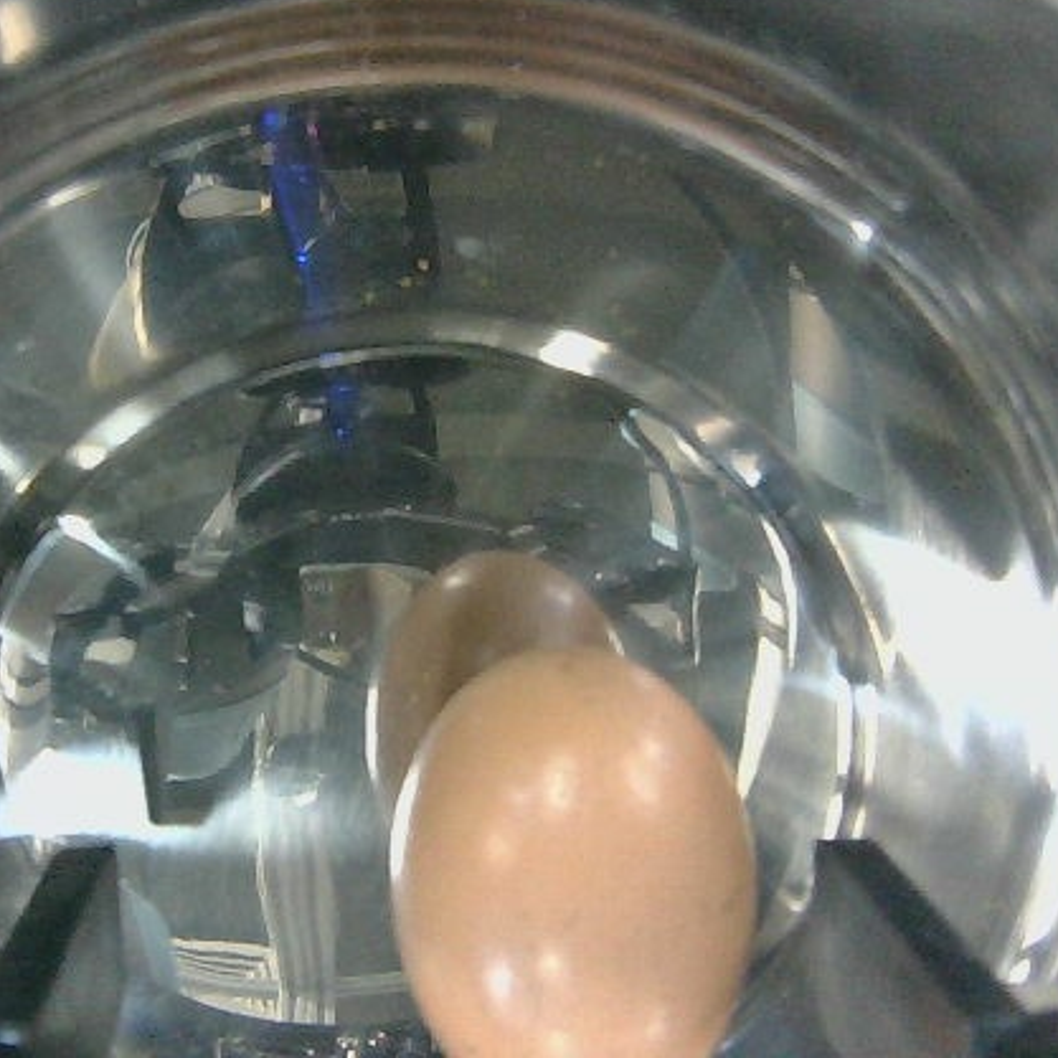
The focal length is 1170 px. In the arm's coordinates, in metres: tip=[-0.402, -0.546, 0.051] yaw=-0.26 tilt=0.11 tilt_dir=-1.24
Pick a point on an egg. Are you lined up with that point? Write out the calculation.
Egg: at (572, 861)
Spot straight below the gripper: (446, 829)
Offset right in the picture: about 0.005 m
Offset up in the picture: about 0.027 m, ignoring height (the point only appears below the landing spot because of the viewpoint)
Picture right, in the arm's axes = (cos(yaw), sin(yaw)) = (cos(-0.26), sin(-0.26)) = (0.966, -0.257)
Picture up, in the arm's axes = (-sin(yaw), cos(yaw)) = (0.257, 0.966)
Move = offset right * picture right + offset up * picture up = 0.005 * (0.966, -0.257) + 0.027 * (0.257, 0.966) = (0.012, 0.025) m
Goal = tip + move = (-0.402, -0.546) + (0.012, 0.025) = (-0.390, -0.521) m
Distance to move = sqrt(0.012^2 + 0.025^2) = 0.028 m
Lined up (within 0.02 m)? 0.028 >= 0.02, so no
